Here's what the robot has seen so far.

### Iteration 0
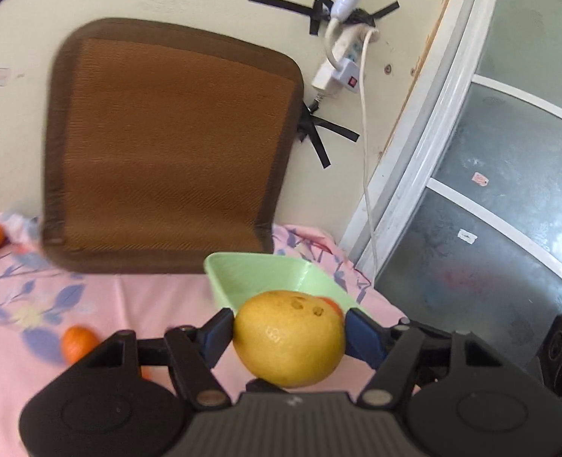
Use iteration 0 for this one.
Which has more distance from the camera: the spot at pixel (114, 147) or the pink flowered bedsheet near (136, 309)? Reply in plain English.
That would be the spot at pixel (114, 147).
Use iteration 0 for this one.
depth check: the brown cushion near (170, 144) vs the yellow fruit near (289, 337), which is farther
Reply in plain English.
The brown cushion is more distant.

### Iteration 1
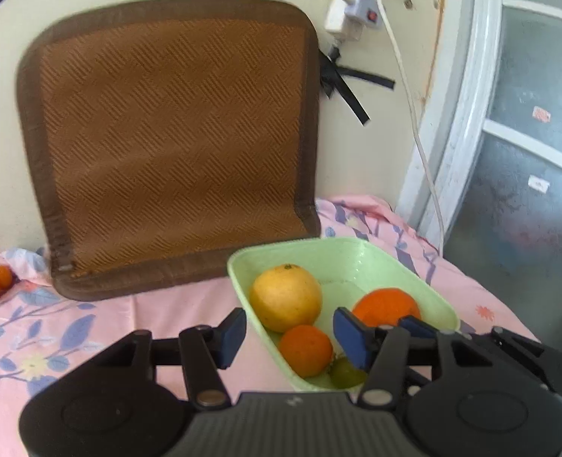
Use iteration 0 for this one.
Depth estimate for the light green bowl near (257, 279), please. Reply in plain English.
I'd estimate 37.3 cm.
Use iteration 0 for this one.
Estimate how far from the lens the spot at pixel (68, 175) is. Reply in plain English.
Somewhere near 29.2 cm.

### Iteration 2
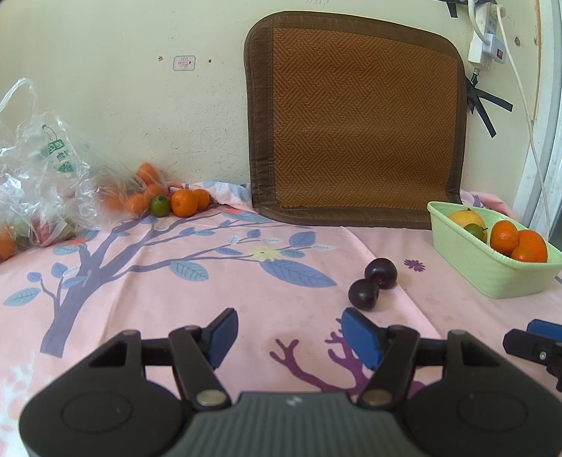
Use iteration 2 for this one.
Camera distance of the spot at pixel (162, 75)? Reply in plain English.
Close to 34.6 cm.
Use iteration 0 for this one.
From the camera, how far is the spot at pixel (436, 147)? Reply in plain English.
I'd estimate 51.7 cm.
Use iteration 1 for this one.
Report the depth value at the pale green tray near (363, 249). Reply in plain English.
It's about 31.3 cm away.
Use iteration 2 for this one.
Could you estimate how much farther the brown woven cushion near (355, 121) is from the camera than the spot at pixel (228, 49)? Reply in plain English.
Something like 5.3 cm.
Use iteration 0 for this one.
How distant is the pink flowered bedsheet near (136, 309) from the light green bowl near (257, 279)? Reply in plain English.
16.7 cm
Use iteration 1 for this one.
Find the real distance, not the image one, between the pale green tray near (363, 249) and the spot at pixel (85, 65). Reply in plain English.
Close to 38.0 cm.
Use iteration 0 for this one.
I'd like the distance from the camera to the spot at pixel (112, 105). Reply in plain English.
The depth is 28.5 cm.
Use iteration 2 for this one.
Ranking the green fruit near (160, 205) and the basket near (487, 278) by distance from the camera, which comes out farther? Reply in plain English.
The green fruit is the farther one.
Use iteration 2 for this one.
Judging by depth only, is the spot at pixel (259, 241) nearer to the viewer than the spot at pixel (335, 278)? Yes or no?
No
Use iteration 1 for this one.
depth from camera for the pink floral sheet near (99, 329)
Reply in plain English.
About 20.8 cm.
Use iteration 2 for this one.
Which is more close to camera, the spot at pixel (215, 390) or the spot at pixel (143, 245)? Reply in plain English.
The closer one is the spot at pixel (215, 390).
